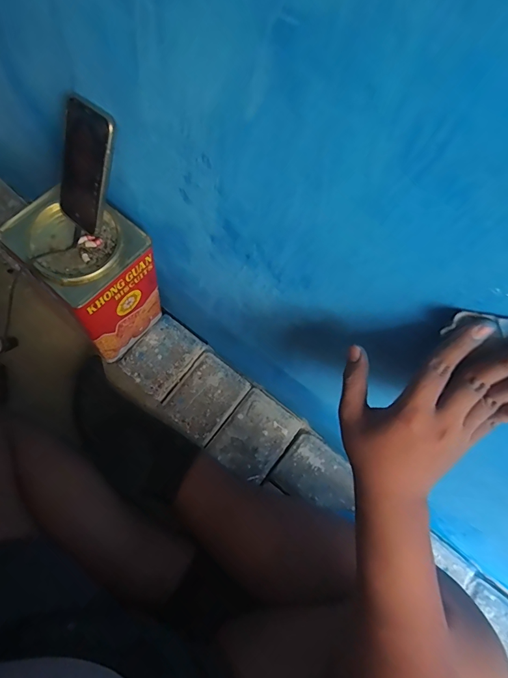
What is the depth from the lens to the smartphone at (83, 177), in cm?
45.2
